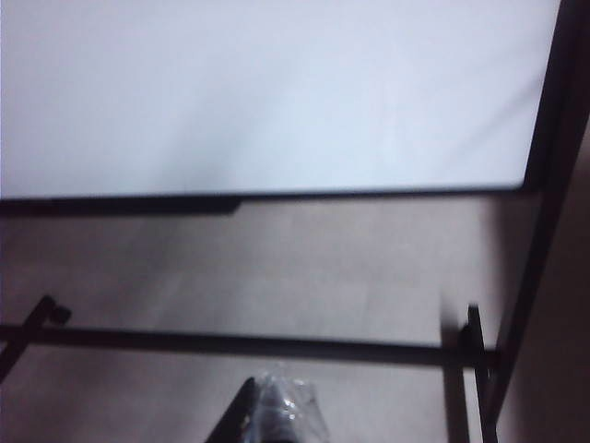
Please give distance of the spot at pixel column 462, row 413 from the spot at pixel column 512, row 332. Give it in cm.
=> 43.0
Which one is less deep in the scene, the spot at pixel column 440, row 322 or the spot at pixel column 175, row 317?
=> spot at pixel column 440, row 322
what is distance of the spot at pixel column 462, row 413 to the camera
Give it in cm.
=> 91.1
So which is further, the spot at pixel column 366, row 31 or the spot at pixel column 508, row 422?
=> spot at pixel column 508, row 422
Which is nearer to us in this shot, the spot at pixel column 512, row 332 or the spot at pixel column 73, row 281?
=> spot at pixel column 512, row 332
